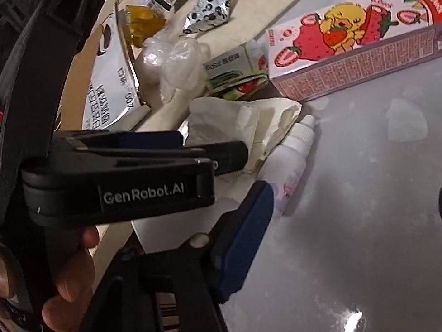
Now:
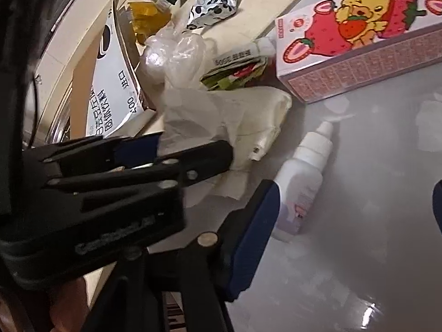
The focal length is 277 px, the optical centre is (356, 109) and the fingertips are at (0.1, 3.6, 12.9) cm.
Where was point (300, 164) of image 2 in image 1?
[286, 149]
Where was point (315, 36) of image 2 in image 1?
[302, 44]
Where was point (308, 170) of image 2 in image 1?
[294, 155]
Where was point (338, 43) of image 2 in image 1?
[323, 50]
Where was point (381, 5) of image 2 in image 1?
[359, 17]
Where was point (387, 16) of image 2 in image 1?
[364, 27]
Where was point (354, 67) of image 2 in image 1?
[336, 71]
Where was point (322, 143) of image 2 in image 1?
[306, 132]
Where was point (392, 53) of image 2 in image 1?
[369, 58]
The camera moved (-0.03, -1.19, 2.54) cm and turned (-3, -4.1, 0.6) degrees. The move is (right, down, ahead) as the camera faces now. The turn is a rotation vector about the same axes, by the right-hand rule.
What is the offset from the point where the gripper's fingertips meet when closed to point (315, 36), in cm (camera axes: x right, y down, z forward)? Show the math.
Match in image 1: (302, 44)
Lens distortion: small
Without the rotation = (302, 44) rotated by (3, 4.1, -0.6) degrees = (321, 30)
Disparity in x = 321 − 315 = 6 px, too small to triangulate
Depth ≈ 16.2 cm
Right of the camera ≈ -2.5 cm
Down from the camera ≈ -4.4 cm
From the fingertips = (right, down, depth) − fingertips = (-2.5, -4.4, 16.2) − (0.1, 3.6, 12.9) = (-2.6, -8.0, 3.3) cm
Between the fingers? no
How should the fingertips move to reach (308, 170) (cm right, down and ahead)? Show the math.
Match in image 1: (294, 155)
Lens distortion: small
Without the rotation = (294, 155) rotated by (3, 4.1, -0.6) degrees = (315, 140)
Disparity in y = 140 − 170 = -30 px
Pixels from centre = 140 − 109 = 31 px
Depth = (focal length × move down − pixels from centre × move ahead) / disparity = (277 × (-1.19) − 31 × 2.54) / (-30) = (-329.63 − 78.74) / (-30) = -408.37 / (-30) = 13.6 cm
Right of the camera = (x − centre x) × depth / focal length = (308 − 356) × 13.6 / 277 = -2.4 cm
Down from the camera = (y − centre y) × depth / focal length = (170 − 109) × 13.6 / 277 = 3.0 cm
From the fingertips = (right, down, depth) − fingertips = (-2.4, 3.0, 13.6) − (0.1, 3.6, 12.9) = (-2.5, -0.6, 0.7) cm
Between the fingers? maybe
